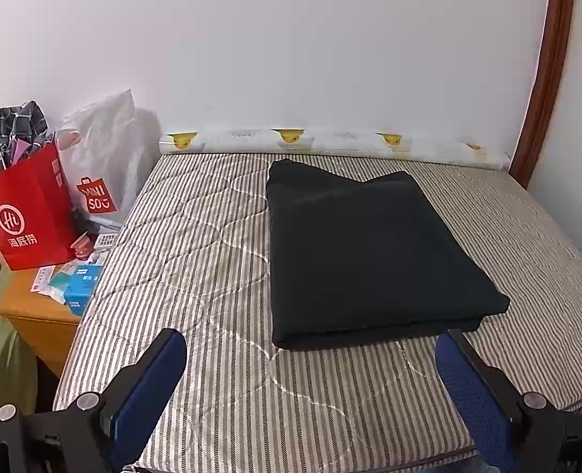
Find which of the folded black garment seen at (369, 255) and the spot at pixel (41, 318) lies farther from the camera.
spot at pixel (41, 318)
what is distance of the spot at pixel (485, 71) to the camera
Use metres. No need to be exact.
0.61
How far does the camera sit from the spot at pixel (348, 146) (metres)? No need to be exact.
0.69
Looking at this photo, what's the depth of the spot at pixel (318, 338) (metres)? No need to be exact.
0.32
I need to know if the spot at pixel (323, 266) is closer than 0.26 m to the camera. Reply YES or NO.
NO
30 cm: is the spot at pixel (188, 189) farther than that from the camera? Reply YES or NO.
YES
